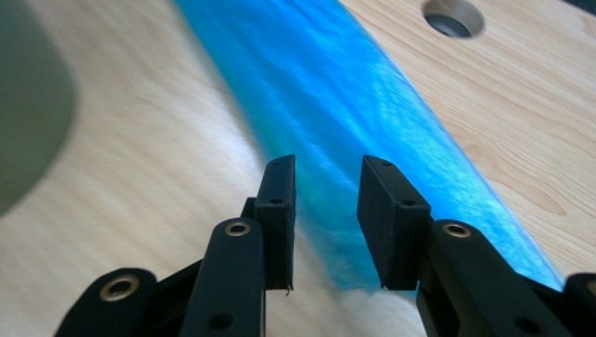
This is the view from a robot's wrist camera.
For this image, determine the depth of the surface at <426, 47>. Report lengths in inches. ~8.7in
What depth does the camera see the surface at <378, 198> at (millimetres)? ~87mm
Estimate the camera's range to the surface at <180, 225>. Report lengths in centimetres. ~15.2cm
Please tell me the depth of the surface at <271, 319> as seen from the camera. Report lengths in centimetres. ~13.6cm
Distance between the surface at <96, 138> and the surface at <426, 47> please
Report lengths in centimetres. ~22.3cm
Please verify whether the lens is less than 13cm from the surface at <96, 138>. No
